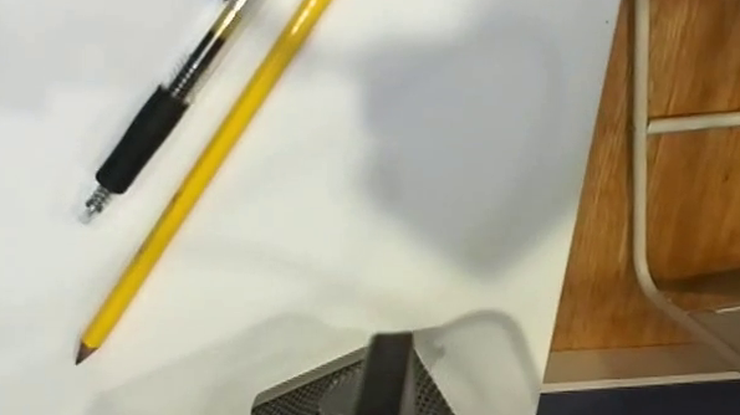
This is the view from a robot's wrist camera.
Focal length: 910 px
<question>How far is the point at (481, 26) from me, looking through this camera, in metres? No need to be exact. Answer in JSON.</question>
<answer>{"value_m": 0.32}</answer>
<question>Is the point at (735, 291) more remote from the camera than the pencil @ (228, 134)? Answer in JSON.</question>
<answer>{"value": true}</answer>
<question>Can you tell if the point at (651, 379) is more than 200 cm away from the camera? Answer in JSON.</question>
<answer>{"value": false}</answer>
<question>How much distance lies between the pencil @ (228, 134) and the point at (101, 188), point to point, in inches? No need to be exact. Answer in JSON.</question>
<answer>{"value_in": 2}</answer>
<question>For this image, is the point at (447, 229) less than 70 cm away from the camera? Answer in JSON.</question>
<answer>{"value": true}</answer>
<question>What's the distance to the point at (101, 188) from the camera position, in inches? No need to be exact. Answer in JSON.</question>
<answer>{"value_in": 13}</answer>
